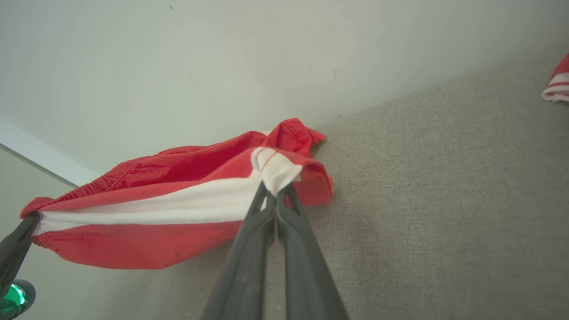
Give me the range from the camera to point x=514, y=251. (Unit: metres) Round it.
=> 0.12 m.
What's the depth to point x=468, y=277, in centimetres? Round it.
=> 12 cm.
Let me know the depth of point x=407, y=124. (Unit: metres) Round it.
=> 0.24 m.
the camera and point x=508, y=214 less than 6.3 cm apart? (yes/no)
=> No.
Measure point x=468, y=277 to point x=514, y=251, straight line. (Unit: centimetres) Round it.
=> 3 cm.
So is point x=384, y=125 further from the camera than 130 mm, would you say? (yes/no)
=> Yes.
